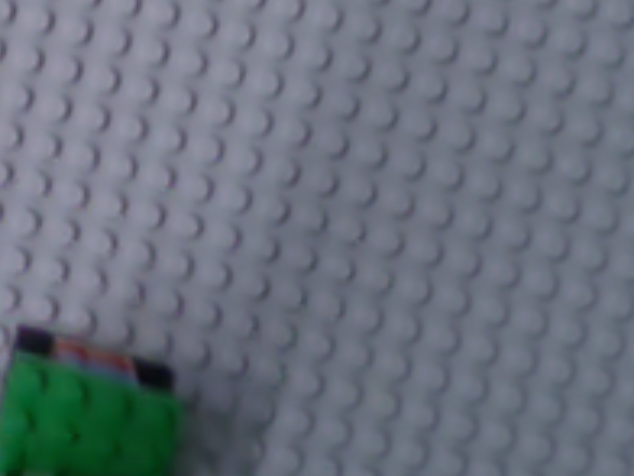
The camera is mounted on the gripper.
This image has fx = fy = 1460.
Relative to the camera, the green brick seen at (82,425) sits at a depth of 27.1 centimeters.
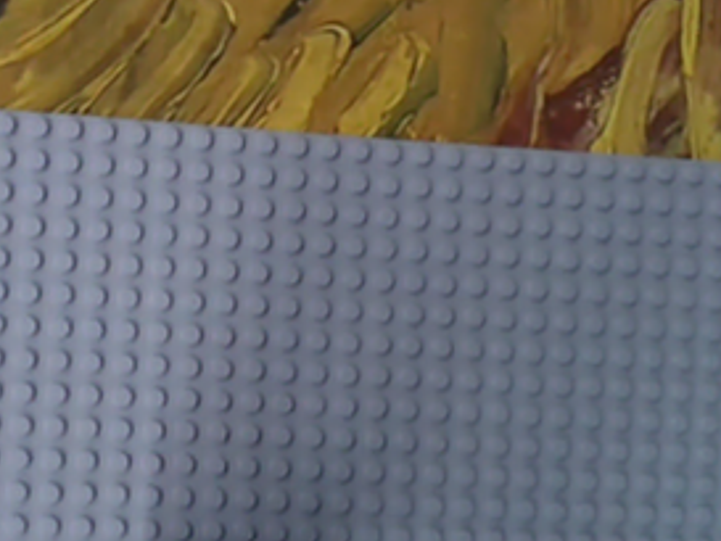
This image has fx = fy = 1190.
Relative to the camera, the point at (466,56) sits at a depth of 30.8 centimeters.
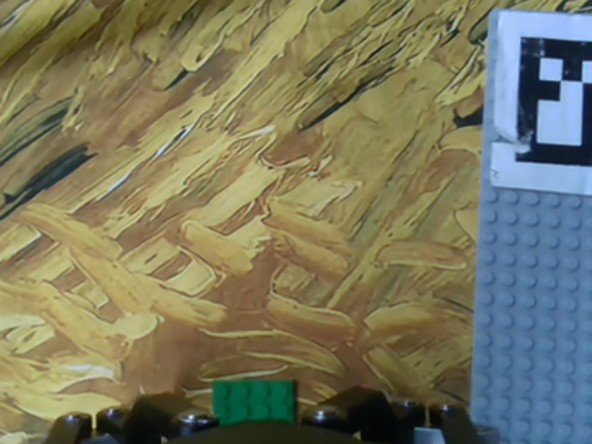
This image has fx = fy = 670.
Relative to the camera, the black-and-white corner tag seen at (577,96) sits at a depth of 26.9 centimeters.
